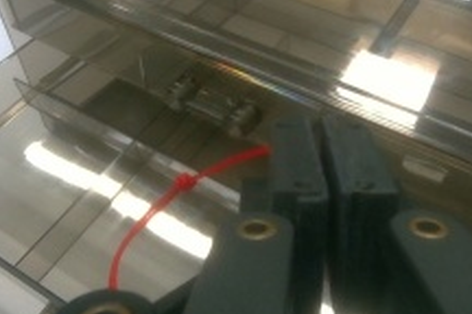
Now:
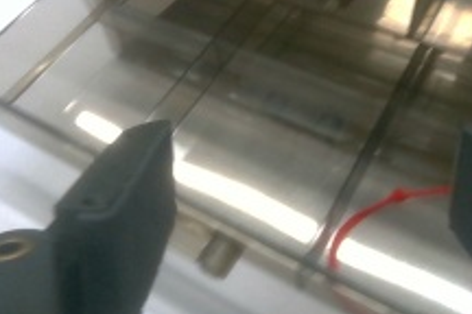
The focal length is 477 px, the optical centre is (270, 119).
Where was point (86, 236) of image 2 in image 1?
on the gripper
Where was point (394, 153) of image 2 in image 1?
hidden
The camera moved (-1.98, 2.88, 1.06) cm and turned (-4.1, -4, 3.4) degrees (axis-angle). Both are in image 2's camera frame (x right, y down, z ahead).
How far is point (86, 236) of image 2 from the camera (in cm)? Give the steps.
Same point in image 1: it moves with the camera, so can't triangulate
Depth by eye ≈ 6.4 cm
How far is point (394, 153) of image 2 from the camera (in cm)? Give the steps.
Same point in image 1: hidden, so can't triangulate
Depth by eye ≈ 21.2 cm
